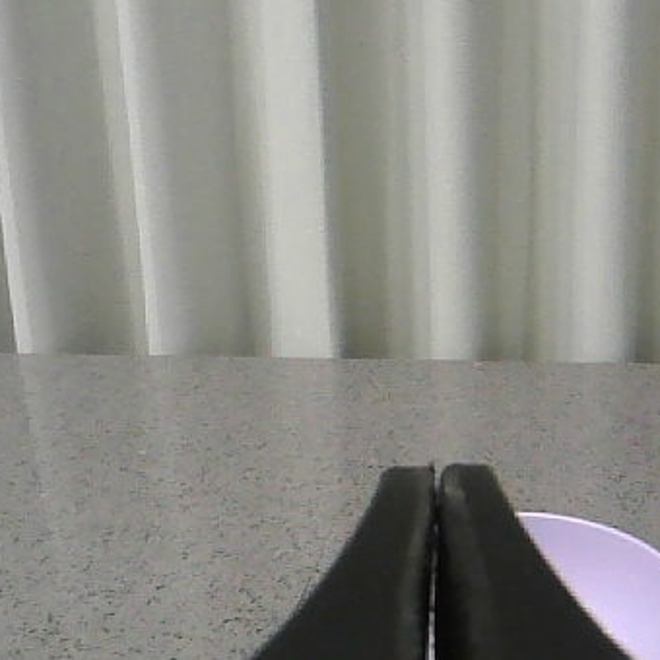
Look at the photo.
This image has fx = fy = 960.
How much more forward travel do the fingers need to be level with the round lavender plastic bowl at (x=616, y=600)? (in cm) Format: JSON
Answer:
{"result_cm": 23.4}
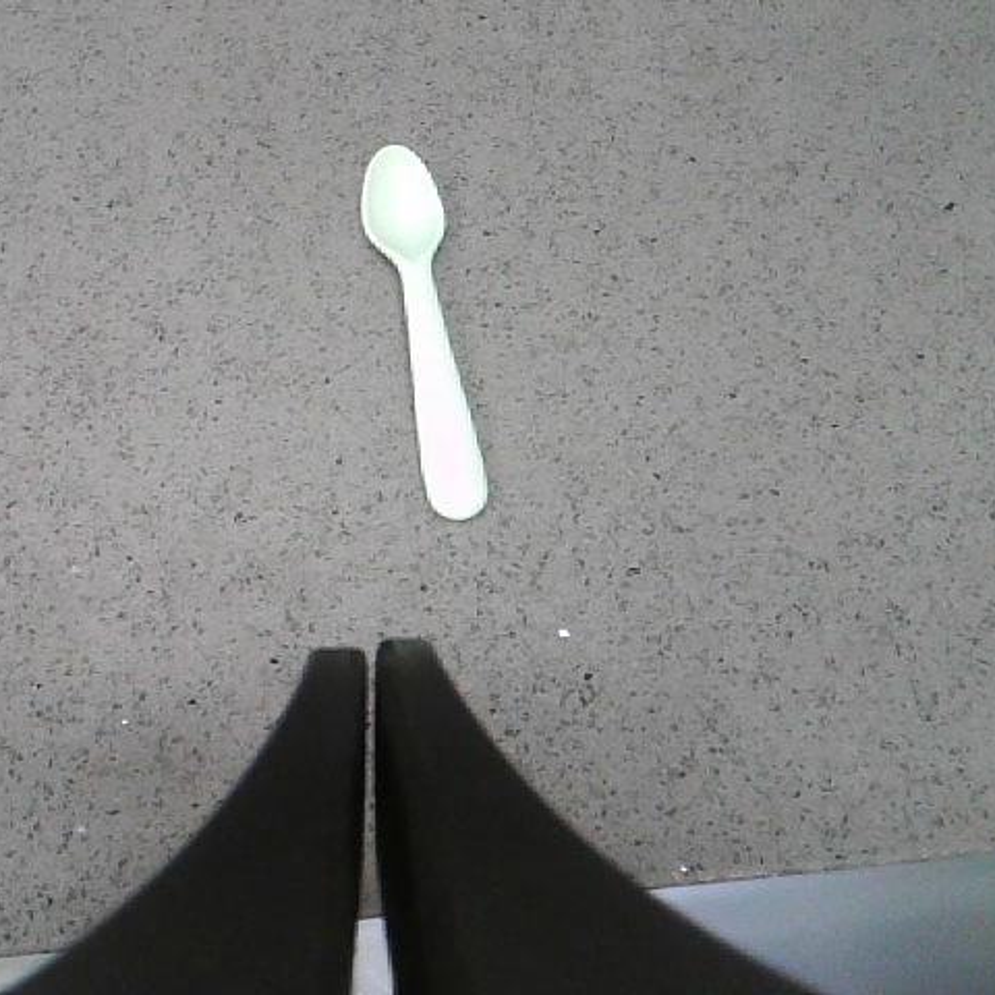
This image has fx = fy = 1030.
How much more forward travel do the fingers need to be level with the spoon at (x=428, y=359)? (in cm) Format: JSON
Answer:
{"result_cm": 25.5}
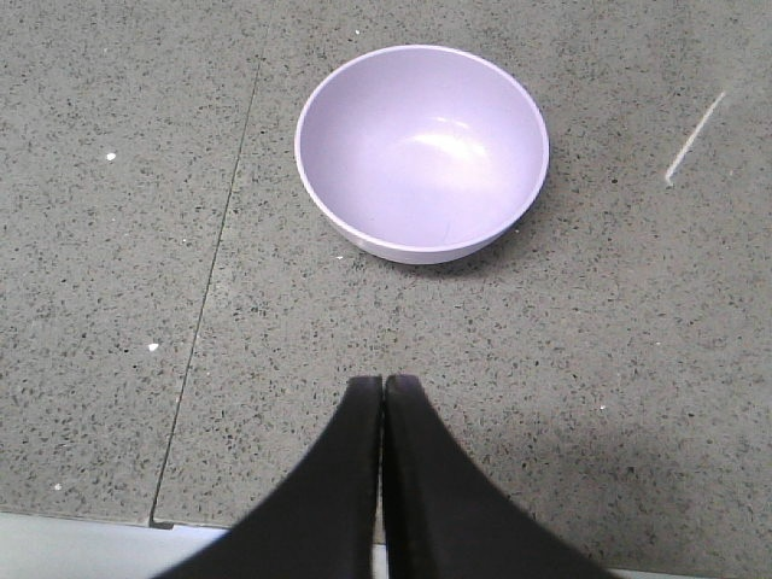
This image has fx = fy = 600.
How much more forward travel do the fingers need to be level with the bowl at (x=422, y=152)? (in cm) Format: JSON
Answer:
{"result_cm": 26.3}
